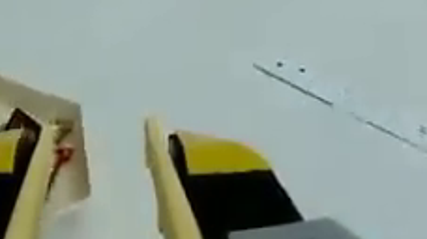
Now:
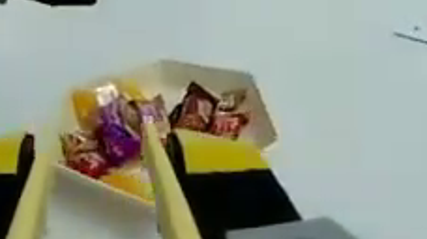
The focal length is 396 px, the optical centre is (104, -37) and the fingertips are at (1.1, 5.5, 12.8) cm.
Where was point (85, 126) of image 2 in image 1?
out of view
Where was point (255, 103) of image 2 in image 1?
[78, 141]
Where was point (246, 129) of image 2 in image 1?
[66, 169]
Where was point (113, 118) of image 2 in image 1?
out of view
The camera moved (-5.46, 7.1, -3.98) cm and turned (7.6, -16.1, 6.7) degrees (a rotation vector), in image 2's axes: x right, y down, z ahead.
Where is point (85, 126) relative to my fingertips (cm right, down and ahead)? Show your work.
Same point in image 1: out of view, so can't triangulate
Estimated depth ≈ 36.6 cm
Right of the camera ≈ -1.9 cm
Down from the camera ≈ 16.1 cm
Offset = (right, down, depth) − fingertips = (-1.9, 16.1, 36.6) − (1.1, 5.5, 12.8) = (-3.0, 10.6, 23.8) cm
Between the fingers? no
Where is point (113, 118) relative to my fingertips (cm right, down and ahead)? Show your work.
Same point in image 1: out of view, so can't triangulate
Estimated depth ≈ 34.3 cm
Right of the camera ≈ 0.8 cm
Down from the camera ≈ 14.3 cm
Offset = (right, down, depth) − fingertips = (0.8, 14.3, 34.3) − (1.1, 5.5, 12.8) = (-0.3, 8.8, 21.5) cm
Between the fingers? no
